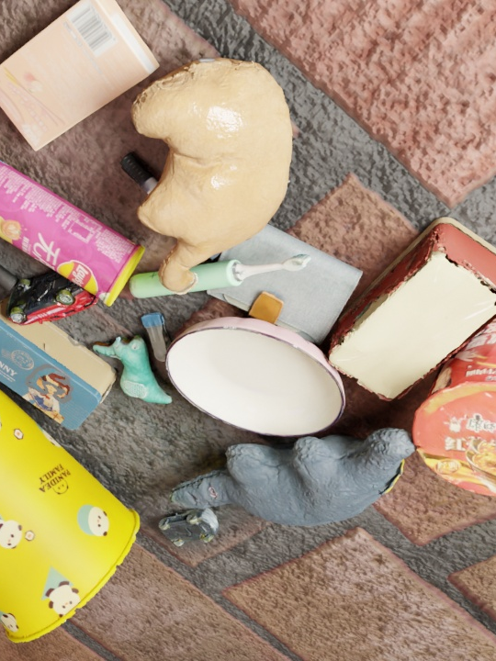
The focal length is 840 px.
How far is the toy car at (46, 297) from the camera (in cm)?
93.7
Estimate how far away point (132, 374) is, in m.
0.965
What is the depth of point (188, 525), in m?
1.108
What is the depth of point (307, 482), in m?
0.885
